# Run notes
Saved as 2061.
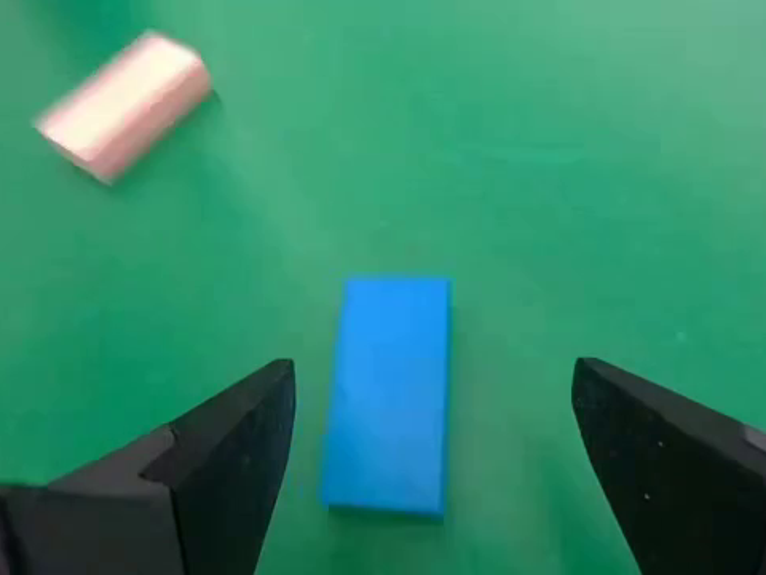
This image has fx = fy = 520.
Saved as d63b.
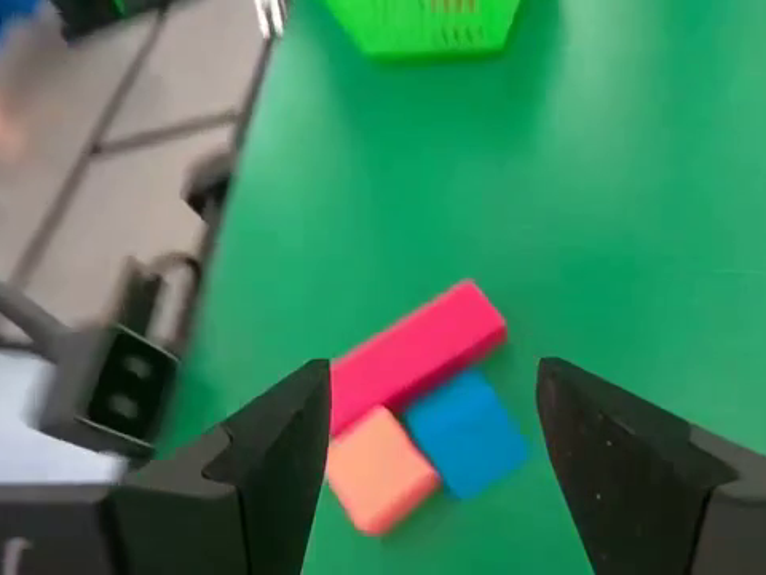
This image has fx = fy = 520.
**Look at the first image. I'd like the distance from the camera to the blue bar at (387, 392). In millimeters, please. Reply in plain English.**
About 128 millimetres.

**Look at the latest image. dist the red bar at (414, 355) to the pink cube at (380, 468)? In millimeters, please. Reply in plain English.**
roughly 42 millimetres

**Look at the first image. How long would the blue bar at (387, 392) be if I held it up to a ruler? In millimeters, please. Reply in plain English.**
59 millimetres.

